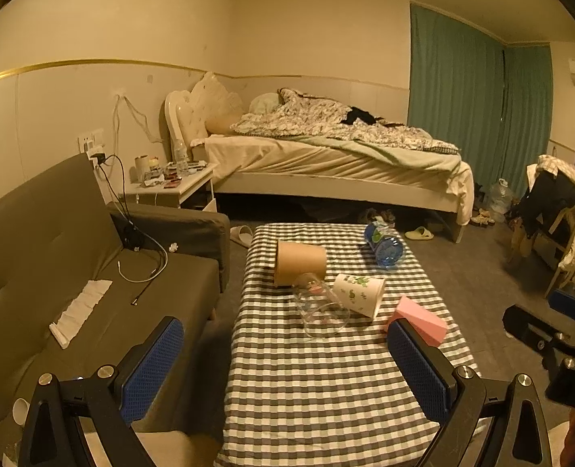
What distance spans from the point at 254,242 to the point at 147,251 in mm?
566

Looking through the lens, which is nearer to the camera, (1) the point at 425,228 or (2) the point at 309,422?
(2) the point at 309,422

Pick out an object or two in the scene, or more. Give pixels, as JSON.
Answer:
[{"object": "sofa", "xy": [52, 255]}]

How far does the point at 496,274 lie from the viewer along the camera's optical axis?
4.170 feet

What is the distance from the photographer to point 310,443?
214mm

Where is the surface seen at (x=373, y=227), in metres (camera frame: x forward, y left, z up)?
(0.559, -0.200, 0.016)

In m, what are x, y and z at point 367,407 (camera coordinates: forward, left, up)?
(0.255, -0.107, -0.227)

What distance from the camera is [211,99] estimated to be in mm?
1847

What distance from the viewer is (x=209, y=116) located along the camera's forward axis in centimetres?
177.1

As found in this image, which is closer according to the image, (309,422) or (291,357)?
(309,422)

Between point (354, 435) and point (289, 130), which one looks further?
point (289, 130)

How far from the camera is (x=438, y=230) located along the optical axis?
1.740 m

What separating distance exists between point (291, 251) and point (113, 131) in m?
1.138

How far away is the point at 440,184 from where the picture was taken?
4.651 feet

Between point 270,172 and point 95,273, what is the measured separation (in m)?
1.144

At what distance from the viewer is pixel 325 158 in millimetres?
1461

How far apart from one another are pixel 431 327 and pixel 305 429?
234 millimetres

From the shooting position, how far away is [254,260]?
530 mm
